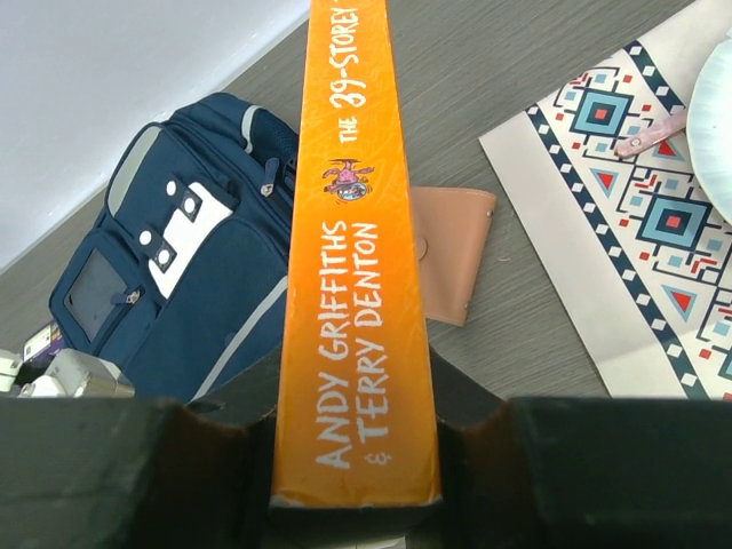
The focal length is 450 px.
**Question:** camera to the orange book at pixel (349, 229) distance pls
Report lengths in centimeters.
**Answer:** Roughly 7.6 cm from the viewpoint.

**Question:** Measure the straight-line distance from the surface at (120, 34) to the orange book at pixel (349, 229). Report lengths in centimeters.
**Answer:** About 58.2 cm apart.

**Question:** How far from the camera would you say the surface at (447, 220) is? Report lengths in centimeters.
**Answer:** Estimated at 35.1 cm.

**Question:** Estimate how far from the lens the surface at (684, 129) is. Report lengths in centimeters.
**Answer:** Somewhere near 29.6 cm.

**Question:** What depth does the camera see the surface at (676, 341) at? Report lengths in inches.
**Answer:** Somewhere near 10.7 in.

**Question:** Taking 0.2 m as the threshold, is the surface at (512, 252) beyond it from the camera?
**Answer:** yes

